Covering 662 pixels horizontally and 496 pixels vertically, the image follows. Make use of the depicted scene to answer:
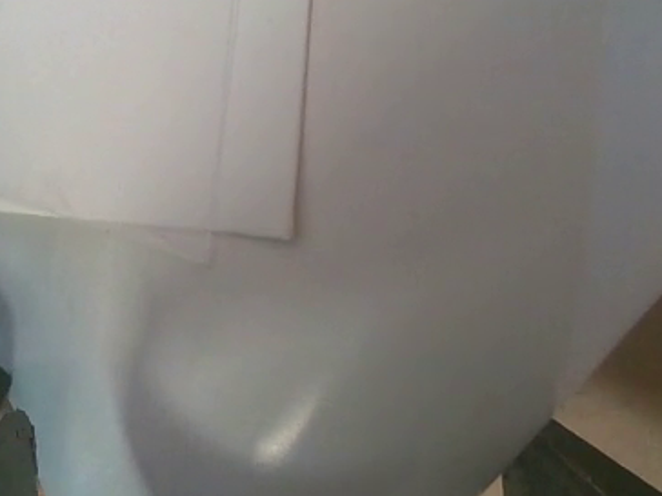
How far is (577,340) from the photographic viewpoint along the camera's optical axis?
0.114m

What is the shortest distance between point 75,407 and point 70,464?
1.8 centimetres

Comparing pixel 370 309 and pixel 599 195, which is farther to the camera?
pixel 370 309

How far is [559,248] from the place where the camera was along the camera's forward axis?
0.112 m

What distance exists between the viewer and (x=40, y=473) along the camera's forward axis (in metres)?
0.209

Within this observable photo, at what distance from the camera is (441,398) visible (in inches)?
5.08

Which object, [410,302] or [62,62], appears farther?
[62,62]

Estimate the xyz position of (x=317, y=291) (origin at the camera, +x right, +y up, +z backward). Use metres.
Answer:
(-0.003, -0.008, -0.138)

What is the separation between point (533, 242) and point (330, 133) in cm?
4.0

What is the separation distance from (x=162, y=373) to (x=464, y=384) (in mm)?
75

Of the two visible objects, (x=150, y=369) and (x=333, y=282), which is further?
(x=150, y=369)

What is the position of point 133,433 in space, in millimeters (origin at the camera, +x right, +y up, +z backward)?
(-50, -46, -179)

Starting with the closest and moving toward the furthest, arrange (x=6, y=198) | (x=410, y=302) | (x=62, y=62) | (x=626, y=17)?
(x=626, y=17), (x=410, y=302), (x=62, y=62), (x=6, y=198)

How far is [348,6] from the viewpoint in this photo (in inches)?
4.74

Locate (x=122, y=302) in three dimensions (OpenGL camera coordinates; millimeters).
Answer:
(-50, -13, -171)

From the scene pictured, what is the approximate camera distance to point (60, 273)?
0.601 ft

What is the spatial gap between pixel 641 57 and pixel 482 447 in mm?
67

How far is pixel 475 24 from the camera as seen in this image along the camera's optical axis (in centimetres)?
11.0

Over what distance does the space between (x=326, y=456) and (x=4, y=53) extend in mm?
128

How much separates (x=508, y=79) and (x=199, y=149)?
0.066 metres

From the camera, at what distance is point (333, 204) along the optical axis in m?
0.132

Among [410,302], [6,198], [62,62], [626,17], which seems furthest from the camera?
[6,198]

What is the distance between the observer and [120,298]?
0.171 metres
